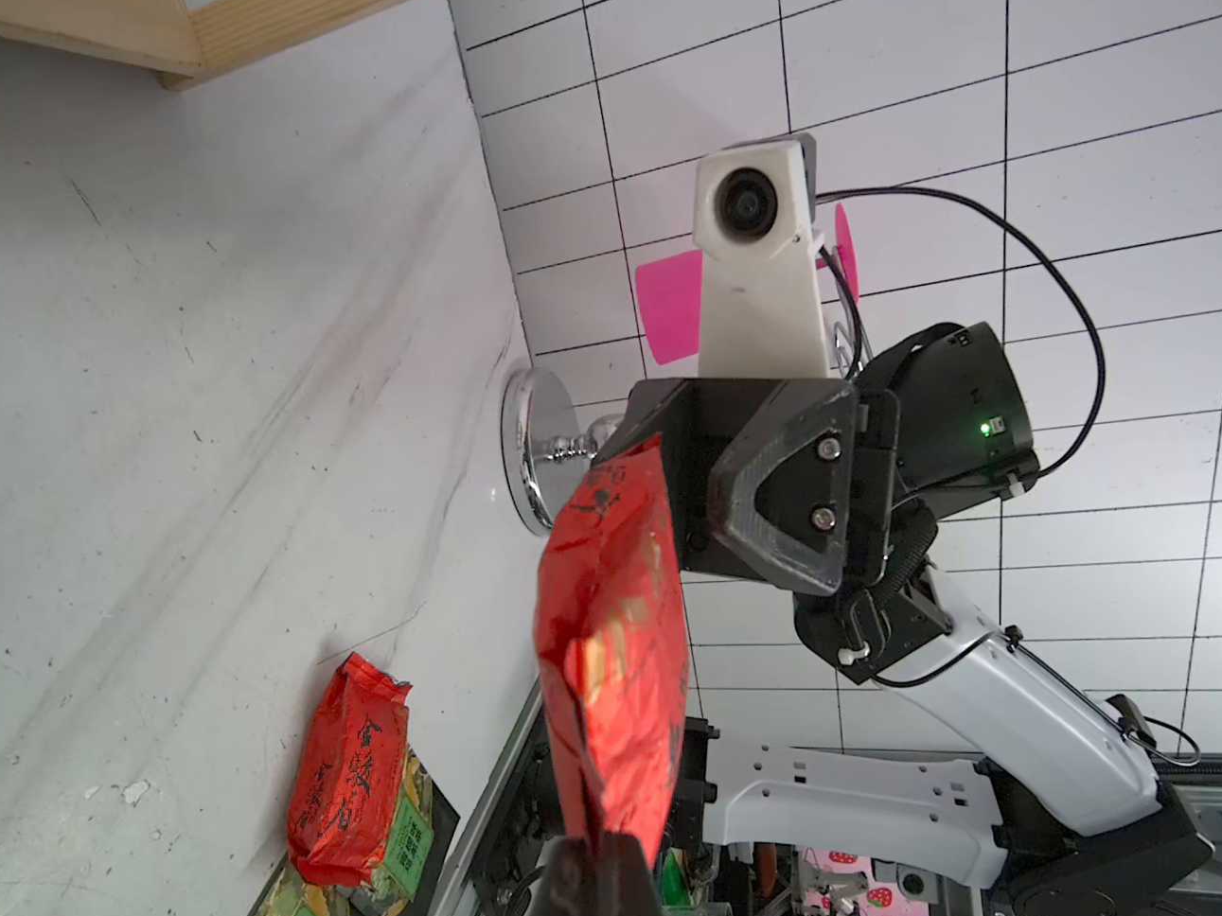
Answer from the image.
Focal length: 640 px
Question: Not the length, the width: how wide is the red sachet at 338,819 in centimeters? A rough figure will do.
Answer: ~5 cm

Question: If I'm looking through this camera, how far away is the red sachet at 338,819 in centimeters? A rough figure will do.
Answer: ~29 cm

